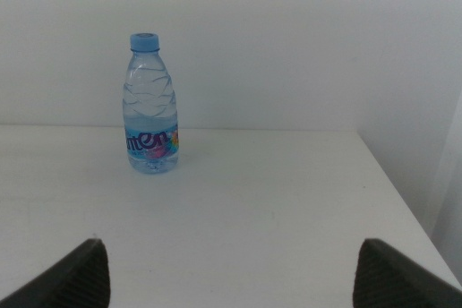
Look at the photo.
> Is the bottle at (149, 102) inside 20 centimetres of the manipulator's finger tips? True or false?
False
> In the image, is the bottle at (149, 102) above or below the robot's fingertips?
Above
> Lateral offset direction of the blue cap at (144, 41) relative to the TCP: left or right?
left
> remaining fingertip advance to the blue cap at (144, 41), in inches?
14.9
